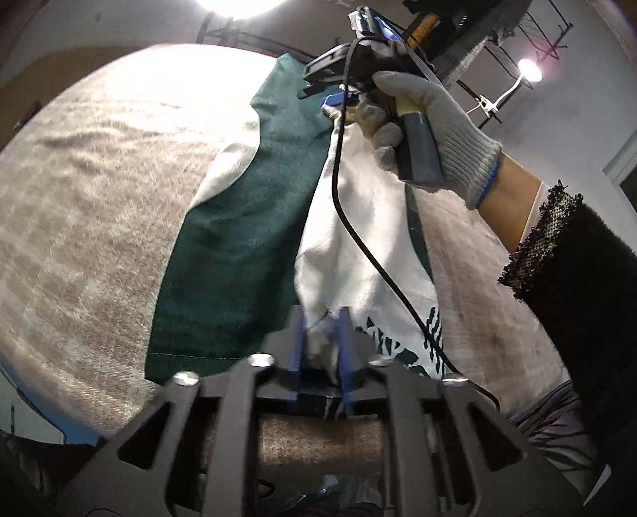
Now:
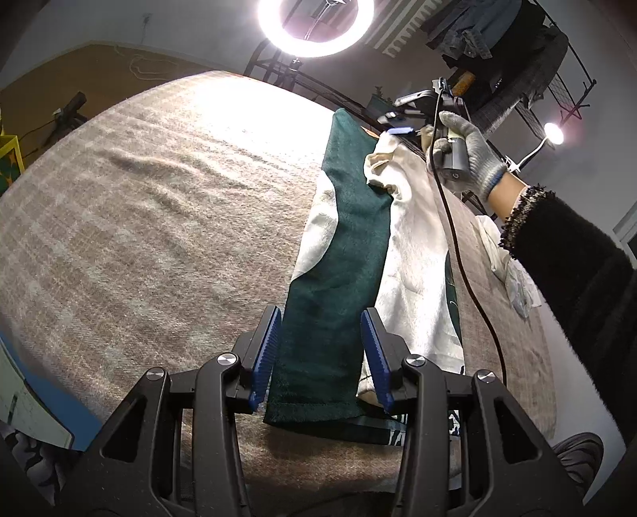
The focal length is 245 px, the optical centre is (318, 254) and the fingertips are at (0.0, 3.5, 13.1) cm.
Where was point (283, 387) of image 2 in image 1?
[163, 335]
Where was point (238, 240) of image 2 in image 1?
[141, 182]
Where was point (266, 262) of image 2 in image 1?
[166, 198]
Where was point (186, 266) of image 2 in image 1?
[89, 217]
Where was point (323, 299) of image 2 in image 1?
[228, 229]
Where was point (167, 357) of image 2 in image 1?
[65, 309]
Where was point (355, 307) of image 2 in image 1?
[269, 235]
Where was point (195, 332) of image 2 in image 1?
[89, 281]
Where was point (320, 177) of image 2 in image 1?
[245, 112]
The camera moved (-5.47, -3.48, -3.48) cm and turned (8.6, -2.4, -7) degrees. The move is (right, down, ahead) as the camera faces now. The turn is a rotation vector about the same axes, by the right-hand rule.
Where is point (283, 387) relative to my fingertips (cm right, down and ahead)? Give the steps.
Same point in image 1: (163, 335)
Lens distortion: too large to triangulate
Depth ~ 13.4 cm
Right of the camera ~ -2.2 cm
Down from the camera ~ 8.2 cm
From the fingertips = (right, down, depth) - fingertips = (-2.2, 8.2, 13.4) - (0.0, 3.5, 13.1) = (-2.2, 4.7, 0.3) cm
Would the fingertips close on that exact spot? no
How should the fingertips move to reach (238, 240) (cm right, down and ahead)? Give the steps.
Same point in image 1: (141, 182)
Lens distortion: too large to triangulate
Depth ~ 18.9 cm
Right of the camera ~ -6.4 cm
Down from the camera ~ -1.1 cm
From the fingertips = (right, down, depth) - fingertips = (-6.4, -1.1, 18.9) - (0.0, 3.5, 13.1) = (-6.4, -4.6, 5.8) cm
Would the fingertips close on that exact spot? no
